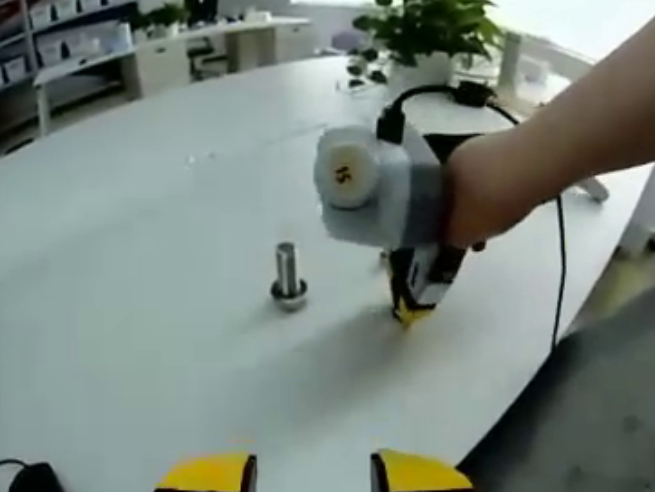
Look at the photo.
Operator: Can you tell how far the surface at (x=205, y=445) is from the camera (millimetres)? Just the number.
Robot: 259
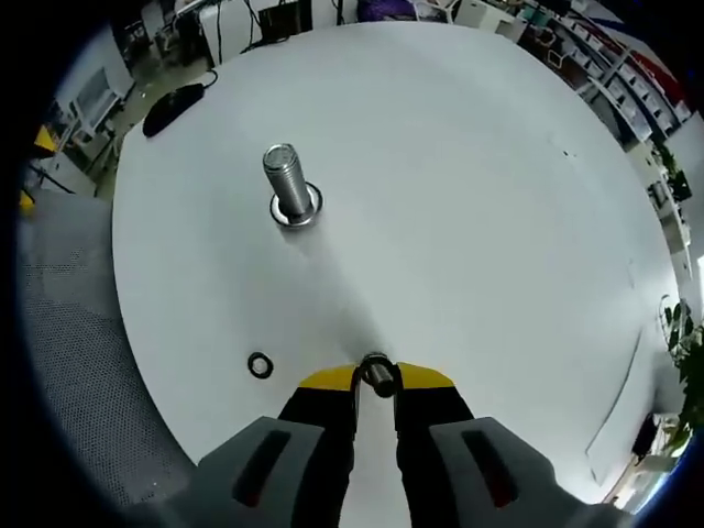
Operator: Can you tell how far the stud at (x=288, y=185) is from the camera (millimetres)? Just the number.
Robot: 118
